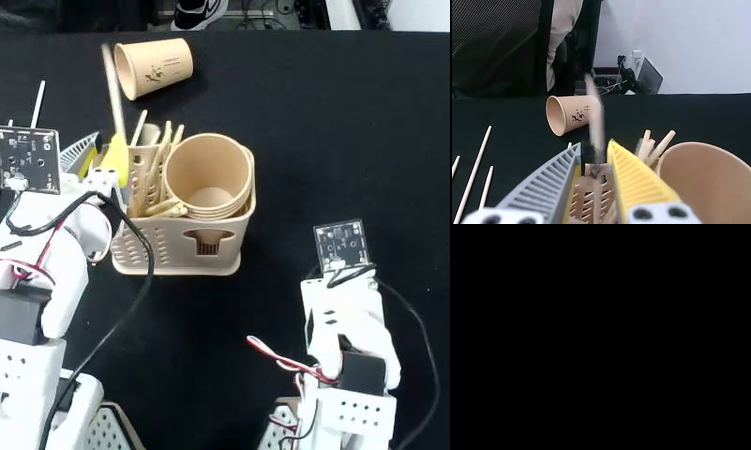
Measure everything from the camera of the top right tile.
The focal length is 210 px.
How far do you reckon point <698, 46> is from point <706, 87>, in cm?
They're about 17.2cm apart.

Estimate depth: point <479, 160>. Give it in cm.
Looks like 33.9cm.

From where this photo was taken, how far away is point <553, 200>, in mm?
It's about 84mm away.

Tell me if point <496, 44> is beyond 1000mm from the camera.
No

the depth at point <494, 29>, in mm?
I'd say 500mm.

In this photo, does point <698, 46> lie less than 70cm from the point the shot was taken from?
No

